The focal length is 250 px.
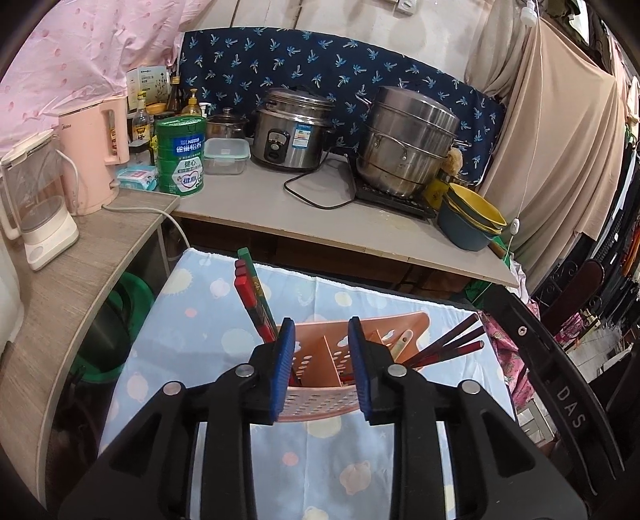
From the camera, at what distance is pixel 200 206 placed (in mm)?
518

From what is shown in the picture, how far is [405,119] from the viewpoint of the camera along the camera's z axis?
1.853ft

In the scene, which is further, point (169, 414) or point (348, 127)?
point (348, 127)

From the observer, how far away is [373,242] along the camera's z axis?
580 millimetres

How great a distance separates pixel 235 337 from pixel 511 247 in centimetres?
141.3

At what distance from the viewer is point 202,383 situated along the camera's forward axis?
26.0 cm

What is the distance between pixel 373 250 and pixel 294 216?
0.663 ft

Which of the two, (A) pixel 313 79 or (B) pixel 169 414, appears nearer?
(B) pixel 169 414

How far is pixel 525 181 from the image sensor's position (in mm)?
807

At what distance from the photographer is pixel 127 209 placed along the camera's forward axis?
1.275 feet

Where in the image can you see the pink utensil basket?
(316, 404)

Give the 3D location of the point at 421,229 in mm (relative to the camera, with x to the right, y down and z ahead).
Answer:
(310, -92, 713)

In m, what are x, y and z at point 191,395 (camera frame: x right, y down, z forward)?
(-0.045, 0.047, 0.067)

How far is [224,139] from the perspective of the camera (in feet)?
2.327

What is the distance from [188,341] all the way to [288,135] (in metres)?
0.613

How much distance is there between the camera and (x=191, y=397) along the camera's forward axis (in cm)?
6.6

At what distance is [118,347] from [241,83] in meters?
1.026

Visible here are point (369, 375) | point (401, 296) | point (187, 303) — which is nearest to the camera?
point (369, 375)
